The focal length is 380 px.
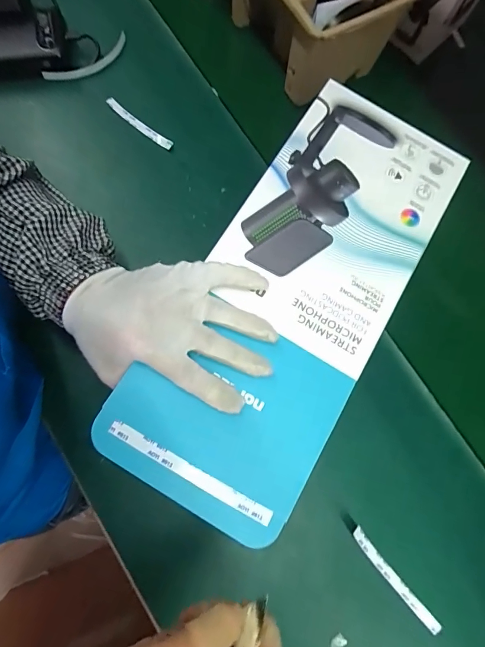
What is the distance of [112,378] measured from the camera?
0.892 feet

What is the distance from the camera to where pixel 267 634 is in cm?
21.2

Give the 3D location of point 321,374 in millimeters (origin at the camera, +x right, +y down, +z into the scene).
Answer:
(59, 38, 285)

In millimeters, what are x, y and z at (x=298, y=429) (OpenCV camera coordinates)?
(41, 76, 272)

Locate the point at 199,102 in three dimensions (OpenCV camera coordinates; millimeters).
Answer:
(-54, -276, 472)

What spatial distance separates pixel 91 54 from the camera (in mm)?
471

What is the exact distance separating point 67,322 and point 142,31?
429mm

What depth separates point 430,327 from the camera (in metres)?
0.914

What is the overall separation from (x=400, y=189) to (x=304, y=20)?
21.1cm

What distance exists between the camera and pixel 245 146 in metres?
0.458

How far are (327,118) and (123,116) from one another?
257 mm

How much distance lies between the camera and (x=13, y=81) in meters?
0.455

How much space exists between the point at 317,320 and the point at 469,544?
0.281 metres

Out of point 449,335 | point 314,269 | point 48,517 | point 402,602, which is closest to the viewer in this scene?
point 314,269

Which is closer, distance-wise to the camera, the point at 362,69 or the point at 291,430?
the point at 291,430

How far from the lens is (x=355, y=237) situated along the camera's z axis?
1.031ft

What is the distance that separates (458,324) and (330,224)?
70.8 cm

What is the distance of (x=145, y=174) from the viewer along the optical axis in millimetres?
462

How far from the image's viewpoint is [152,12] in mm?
490

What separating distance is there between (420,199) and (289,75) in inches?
10.08

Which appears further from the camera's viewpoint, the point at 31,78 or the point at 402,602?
the point at 31,78

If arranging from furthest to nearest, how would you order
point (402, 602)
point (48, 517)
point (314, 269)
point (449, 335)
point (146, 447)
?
1. point (449, 335)
2. point (48, 517)
3. point (402, 602)
4. point (314, 269)
5. point (146, 447)

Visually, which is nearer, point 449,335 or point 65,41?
point 65,41
